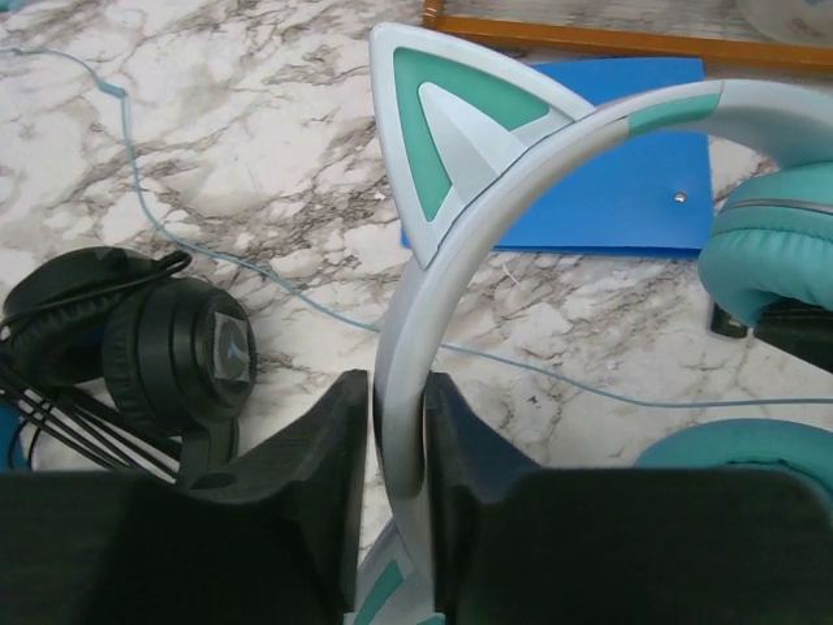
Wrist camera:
If a robot asked for the leftmost of the cat ear and the black headphones at [106, 313] picked the cat ear, did it make a mistake?
=> yes
If the black headphones at [106, 313] and the cat ear swapped places, would the black headphones at [106, 313] end up farther left in the picture?
=> no
Which fits the blank to make this true, farther from or closer to: 'the white headphones at [482, 133] is ___ the camera than the black headphones at [106, 313]'?
=> closer to
Turn the image a quarter turn anticlockwise: which of the cat ear or the black headphones at [106, 313] is then nearer the right-hand edge?
=> the black headphones
If the camera focused exactly on the black headphones at [106, 313], would the cat ear be blurred because it lies behind the focus or in front of the focus?
=> in front of the focus
